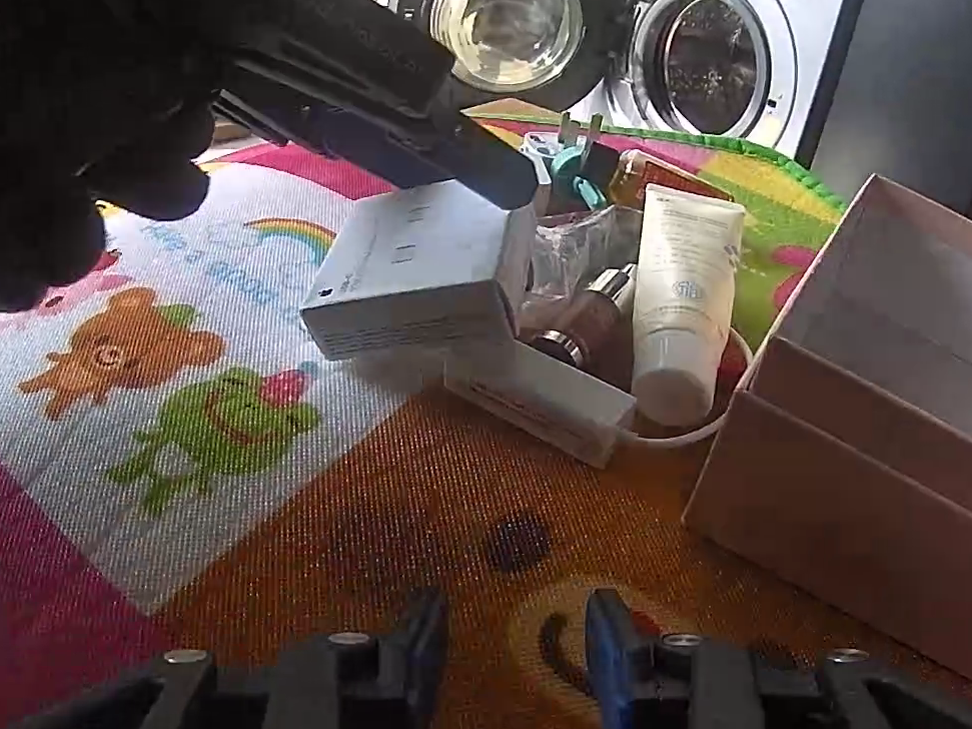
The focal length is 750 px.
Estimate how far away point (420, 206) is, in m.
0.237
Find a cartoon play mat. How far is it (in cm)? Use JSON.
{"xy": [4, 505], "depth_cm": 17.8}
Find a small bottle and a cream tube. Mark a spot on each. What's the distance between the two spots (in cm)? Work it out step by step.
Small bottle: at (595, 314), depth ≈ 26.0 cm
Cream tube: at (685, 284), depth ≈ 26.4 cm
Gap across the image ≈ 3.6 cm
Depth gap = 26.4 - 26.0 = 0.4 cm
Straight-line distance = sqrt(gap across the image^2 + depth gap^2) = sqrt(3.6^2 + 0.4^2) = 3.6 cm
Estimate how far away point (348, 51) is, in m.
0.154
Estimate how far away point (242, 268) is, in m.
0.278
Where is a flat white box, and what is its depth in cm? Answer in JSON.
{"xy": [540, 395], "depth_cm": 22.8}
